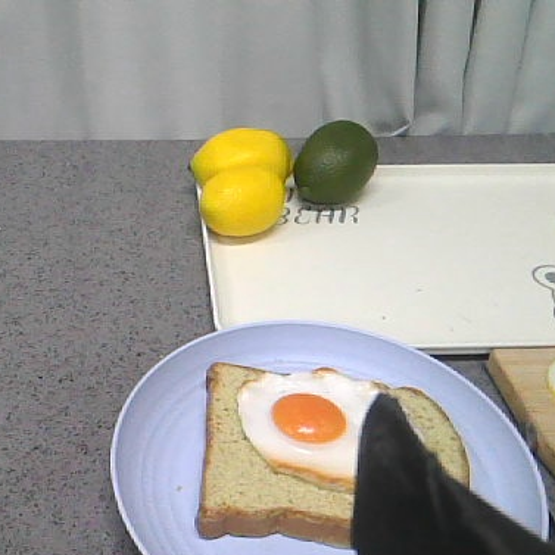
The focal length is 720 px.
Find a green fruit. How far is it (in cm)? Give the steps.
Location: (336, 162)
Opposite edges: (310, 200), (360, 125)
Size in pixels = sqrt((360 - 310)^2 + (200 - 125)^2) = 90 px
Real size: about 7.6 cm
Distance = focal length * real size / size in pixels = 720 * 7.6 / 90 = 60.8 cm
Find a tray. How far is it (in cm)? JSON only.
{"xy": [454, 258], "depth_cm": 58.4}
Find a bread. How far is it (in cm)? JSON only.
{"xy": [251, 501], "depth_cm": 37.0}
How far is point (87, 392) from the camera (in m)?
0.466
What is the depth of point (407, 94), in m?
0.745
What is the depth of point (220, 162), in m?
0.612
